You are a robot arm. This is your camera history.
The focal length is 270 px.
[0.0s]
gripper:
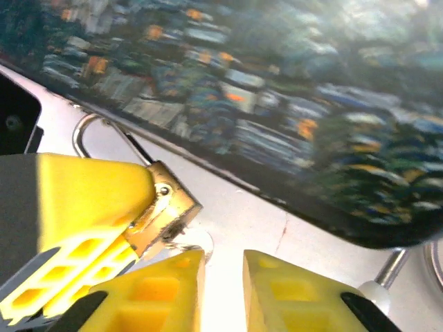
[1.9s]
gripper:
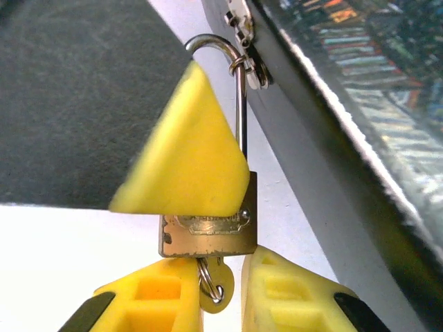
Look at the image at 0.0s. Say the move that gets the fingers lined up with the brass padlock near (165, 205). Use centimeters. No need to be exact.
2 to the left, 1 up
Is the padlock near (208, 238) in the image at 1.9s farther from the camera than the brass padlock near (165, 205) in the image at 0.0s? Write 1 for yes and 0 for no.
0
